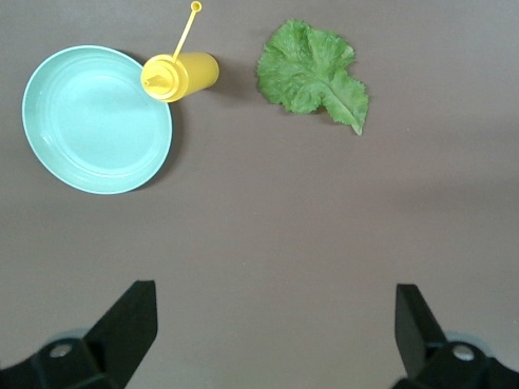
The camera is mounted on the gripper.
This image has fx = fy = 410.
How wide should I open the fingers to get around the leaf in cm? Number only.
14.0
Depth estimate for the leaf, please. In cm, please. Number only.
53.3
